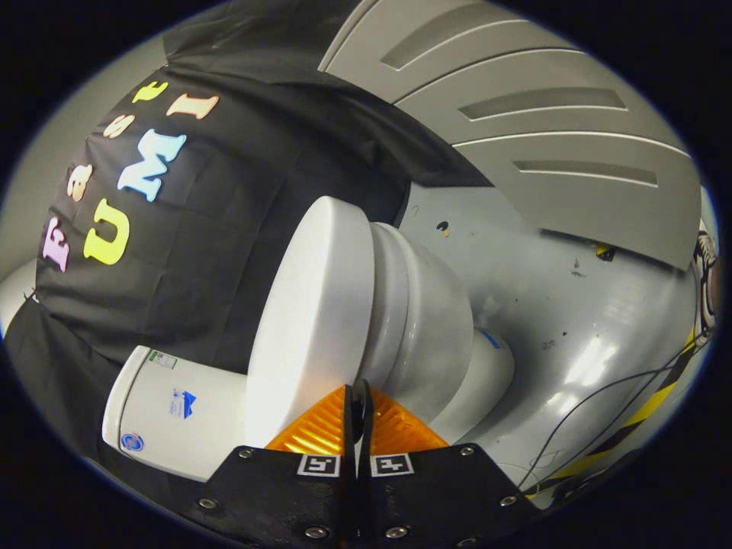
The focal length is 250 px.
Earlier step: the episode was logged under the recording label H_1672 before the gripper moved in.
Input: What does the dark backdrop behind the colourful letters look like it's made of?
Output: Black fabric
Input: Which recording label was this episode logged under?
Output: H_1672
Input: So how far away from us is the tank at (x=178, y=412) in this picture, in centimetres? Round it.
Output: 27cm
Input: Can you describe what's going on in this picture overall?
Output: A gripper with orange fingertips points at a white toilet with its lid closed, seen through a fisheye lens. Behind it hangs black cloth with colourful letters reading "Fast UMI", and a grey panelled object stands on a shiny grey floor. Dark cables and yellow-and-black striped tape are off to the right.
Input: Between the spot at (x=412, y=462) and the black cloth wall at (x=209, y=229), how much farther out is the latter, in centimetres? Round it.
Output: 77cm
